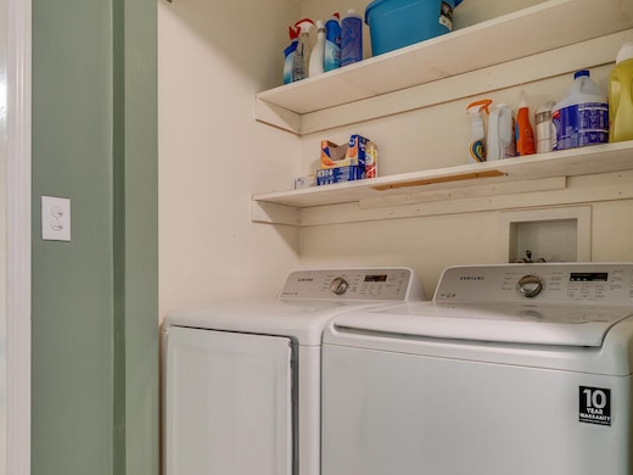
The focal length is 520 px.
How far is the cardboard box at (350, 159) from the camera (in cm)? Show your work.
Edges: (320, 159), (377, 159)
Real size ≈ 22.5 cm
Size in pixels = 377 - 320 = 57 px
Distance from the camera = focal length * real size / size in pixels = 520 * 22.5 / 57 = 205.3 cm
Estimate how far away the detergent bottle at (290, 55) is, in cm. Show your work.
Edges: (292, 26), (288, 84)
Real size ≈ 23.8 cm
Size in pixels = sqrt((292 - 288)^2 + (84 - 26)^2) = 58 px
Distance from the camera = focal length * real size / size in pixels = 520 * 23.8 / 58 = 213.4 cm
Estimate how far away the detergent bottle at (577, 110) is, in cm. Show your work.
Edges: (580, 70), (580, 148)
Real size ≈ 21.8 cm
Size in pixels = 148 - 70 = 78 px
Distance from the camera = focal length * real size / size in pixels = 520 * 21.8 / 78 = 145.3 cm
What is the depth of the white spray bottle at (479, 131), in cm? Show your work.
Edges: (479, 100), (474, 162)
Real size ≈ 20.9 cm
Size in pixels = sqrt((479 - 474)^2 + (162 - 100)^2) = 62 px
Distance from the camera = focal length * real size / size in pixels = 520 * 20.9 / 62 = 175.3 cm
